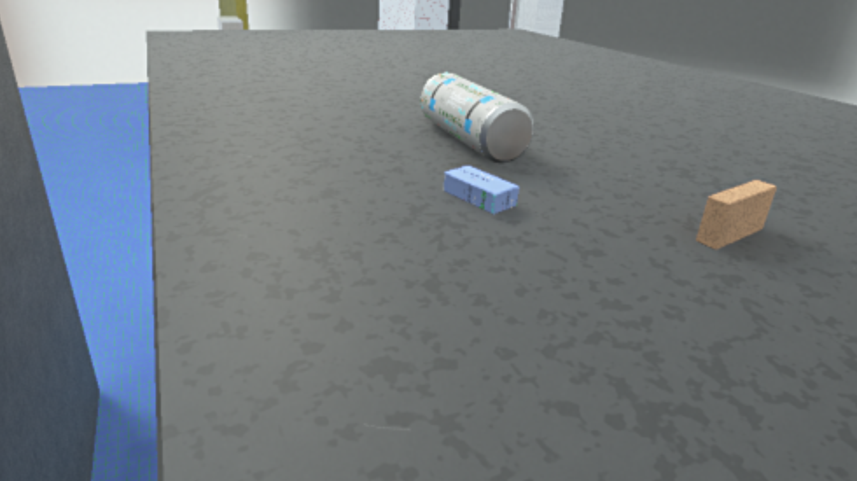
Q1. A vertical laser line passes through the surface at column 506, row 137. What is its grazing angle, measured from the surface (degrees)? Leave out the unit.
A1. 0

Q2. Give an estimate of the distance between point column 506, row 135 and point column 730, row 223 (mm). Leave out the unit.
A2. 183

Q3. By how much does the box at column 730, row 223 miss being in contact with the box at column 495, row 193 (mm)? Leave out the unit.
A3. 118

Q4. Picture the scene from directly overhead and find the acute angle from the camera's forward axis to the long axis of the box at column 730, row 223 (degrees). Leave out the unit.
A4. 54

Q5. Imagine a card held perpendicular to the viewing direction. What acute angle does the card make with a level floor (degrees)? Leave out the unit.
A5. 62

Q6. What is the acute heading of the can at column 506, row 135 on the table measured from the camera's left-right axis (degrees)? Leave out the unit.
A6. 66

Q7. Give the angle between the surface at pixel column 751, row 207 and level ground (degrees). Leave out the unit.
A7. 89

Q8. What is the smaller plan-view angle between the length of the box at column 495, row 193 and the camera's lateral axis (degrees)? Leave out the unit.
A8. 48

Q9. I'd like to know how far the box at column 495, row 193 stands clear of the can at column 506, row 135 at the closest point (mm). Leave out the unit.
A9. 44

